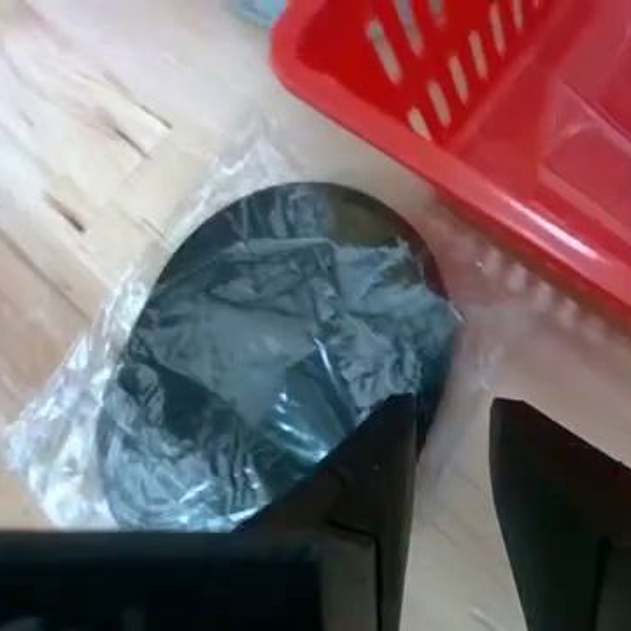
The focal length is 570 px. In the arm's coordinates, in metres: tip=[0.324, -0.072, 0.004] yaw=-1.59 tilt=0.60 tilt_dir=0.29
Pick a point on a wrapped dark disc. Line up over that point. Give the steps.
Wrapped dark disc: at (267, 402)
Going straight down, the gripper lands at: (463, 419)
Error right in the picture ≈ -0.041 m
Error up in the picture ≈ 0.003 m
Picture right, in the arm's axes = (cos(yaw), sin(yaw)) = (cos(-1.59), sin(-1.59)) = (-0.019, -1.000)
Picture up, in the arm's axes = (-sin(yaw), cos(yaw)) = (1.000, -0.019)
Move = error right × picture right + error up × picture up = -0.041 × (-0.019, -1.000) + 0.003 × (1.000, -0.019) = (0.004, 0.041) m
New position = tip + move = (0.324, -0.072) + (0.004, 0.041) = (0.328, -0.031) m
Distance to move = √(0.004² + 0.041²) = 0.041 m
Lined up to begin with (within 0.02 m)? 0.041 ≥ 0.02, so no
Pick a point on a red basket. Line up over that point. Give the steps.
Red basket: at (609, 184)
Going straight down, the gripper lands at: (463, 419)
Error right in the picture ≈ 0.034 m
Error up in the picture ≈ 0.052 m
Picture right, in the arm's axes = (cos(yaw), sin(yaw)) = (cos(-1.59), sin(-1.59)) = (-0.019, -1.000)
Picture up, in the arm's axes = (-sin(yaw), cos(yaw)) = (1.000, -0.019)
Move = error right × picture right + error up × picture up = 0.034 × (-0.019, -1.000) + 0.052 × (1.000, -0.019) = (0.051, -0.035) m
New position = tip + move = (0.324, -0.072) + (0.051, -0.035) = (0.375, -0.107) m
Distance to move = √(0.051² + (-0.035)²) = 0.062 m
Lined up to begin with (within 0.02 m)? 0.062 ≥ 0.02, so no
